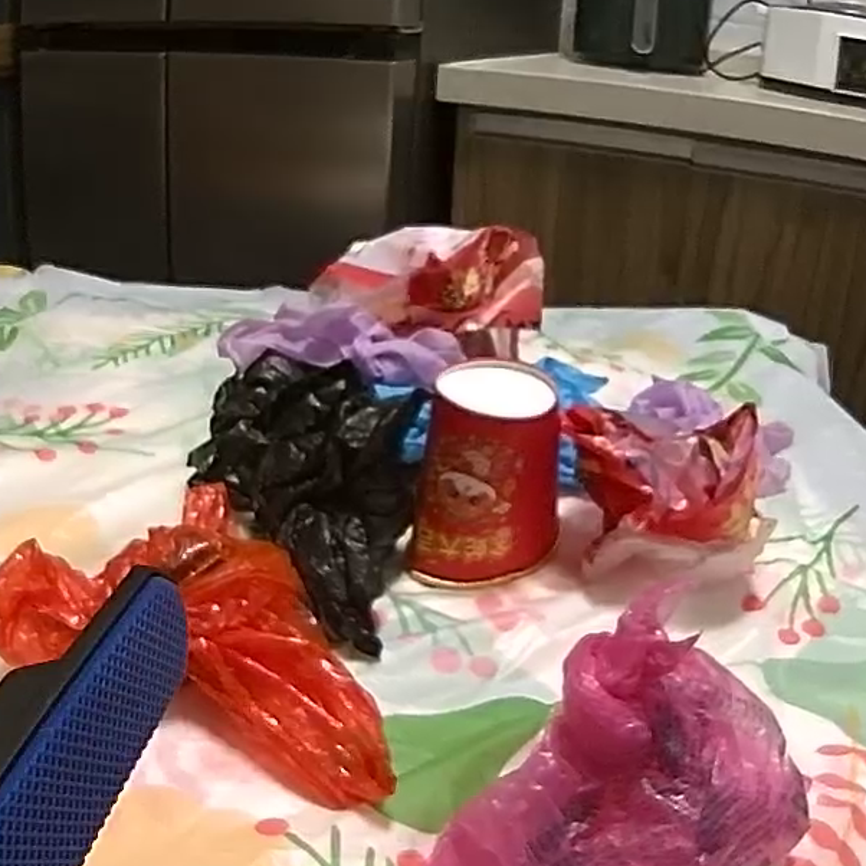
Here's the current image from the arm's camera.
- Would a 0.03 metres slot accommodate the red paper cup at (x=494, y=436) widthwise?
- Nope.
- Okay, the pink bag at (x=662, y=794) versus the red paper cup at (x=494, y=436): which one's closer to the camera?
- The nearer one is the pink bag.
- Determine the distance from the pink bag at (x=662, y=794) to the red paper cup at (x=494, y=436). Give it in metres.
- 0.157 metres
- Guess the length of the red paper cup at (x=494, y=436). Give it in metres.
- Probably 0.098 metres.
